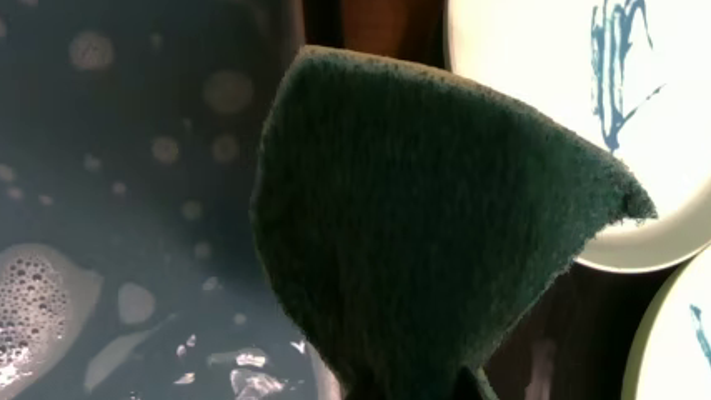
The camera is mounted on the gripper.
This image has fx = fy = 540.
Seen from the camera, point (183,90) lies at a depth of 195 mm.
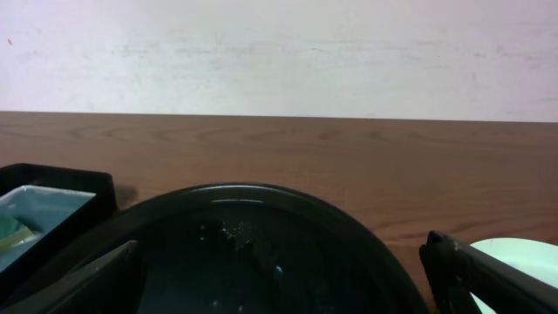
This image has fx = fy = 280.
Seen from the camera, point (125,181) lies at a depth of 426 mm.
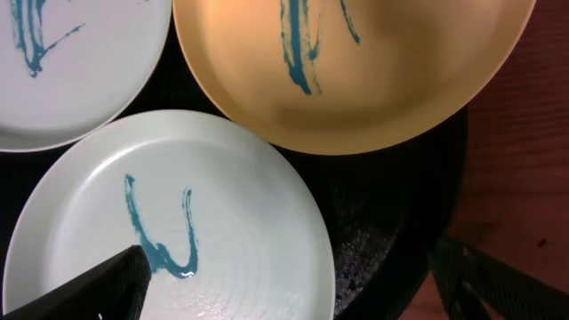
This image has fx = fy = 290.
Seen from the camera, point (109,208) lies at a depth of 179 mm.
